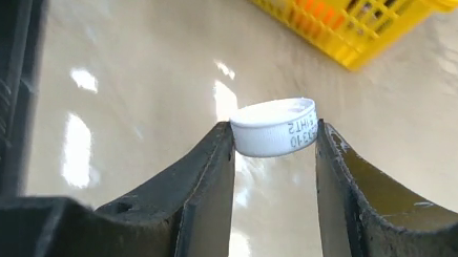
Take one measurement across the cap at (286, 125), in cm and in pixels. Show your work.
Physical span ≈ 2.8 cm
Opposite edges: (234, 136), (317, 120)
Span in pixels = √((317 − 234)² + (136 − 120)²) = 85 px
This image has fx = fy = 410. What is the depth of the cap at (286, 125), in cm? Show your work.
Distance from the camera = focal length × physical span / span in pixels = 410 × 2.8 / 85 = 13.5 cm
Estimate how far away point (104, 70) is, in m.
0.527
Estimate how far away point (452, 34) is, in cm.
68.6
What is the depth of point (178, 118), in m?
0.522
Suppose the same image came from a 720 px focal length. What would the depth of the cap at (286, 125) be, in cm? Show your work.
Distance from the camera = focal length × physical span / span in pixels = 720 × 2.8 / 85 = 23.7 cm
